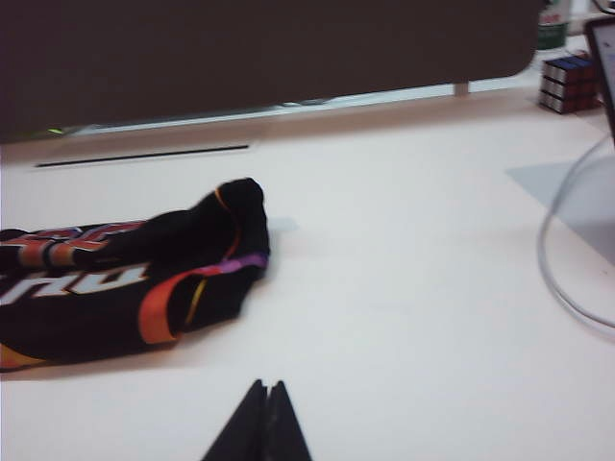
Q: The spot at pixel [131, 284] is it farther from camera than the spot at pixel [113, 163]? (yes/no)
A: No
Q: Would you say the spot at pixel [43, 338] or the spot at pixel [326, 181] is farther from the camera? Use a full sentence.
A: Given the spot at pixel [43, 338] and the spot at pixel [326, 181], the farther one from the lens is the spot at pixel [326, 181].
Q: camera to the spot at pixel [97, 209] distance pls
I need it in inches. Roughly is fine. Use a full sentence.
A: The spot at pixel [97, 209] appears at a camera distance of 22 in.
Q: Compute the depth of the spot at pixel [540, 123] in camera coordinates. I need it in inches. Roughly is fine. Use a full sentence.
A: The z-distance from the camera to the spot at pixel [540, 123] is 22 in.
Q: From where this photo was taken, how far away is the spot at pixel [577, 88] (inches)? Roughly is fine. Use a full sentence.
A: From the lens, the spot at pixel [577, 88] is about 22 in away.
Q: Say how far the spot at pixel [577, 88] is from the spot at pixel [113, 163]. I need it in inches. Roughly is fine. Use a full sentence.
A: The spot at pixel [113, 163] lies at a distance from the spot at pixel [577, 88] of about 26 in.
Q: Straight-line distance, the spot at pixel [540, 123] to the spot at pixel [131, 284] (inches)? Roughly is fine. Use a full sentence.
A: The direct distance between the spot at pixel [540, 123] and the spot at pixel [131, 284] works out to 20 in.
